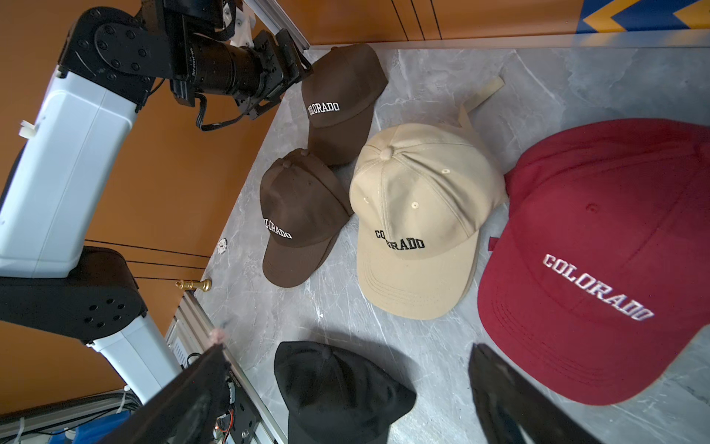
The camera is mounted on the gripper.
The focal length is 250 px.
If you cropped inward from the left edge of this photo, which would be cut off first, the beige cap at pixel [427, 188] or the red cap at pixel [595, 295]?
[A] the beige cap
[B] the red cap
A
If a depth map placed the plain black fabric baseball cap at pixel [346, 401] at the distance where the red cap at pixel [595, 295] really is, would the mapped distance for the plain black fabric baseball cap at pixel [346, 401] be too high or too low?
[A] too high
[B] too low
B
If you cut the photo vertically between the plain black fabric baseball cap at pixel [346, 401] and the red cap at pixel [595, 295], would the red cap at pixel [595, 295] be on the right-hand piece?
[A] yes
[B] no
A
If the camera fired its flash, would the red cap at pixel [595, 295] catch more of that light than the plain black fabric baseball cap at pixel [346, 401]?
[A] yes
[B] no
A
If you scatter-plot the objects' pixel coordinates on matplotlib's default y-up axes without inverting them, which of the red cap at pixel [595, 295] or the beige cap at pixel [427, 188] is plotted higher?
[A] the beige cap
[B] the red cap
B
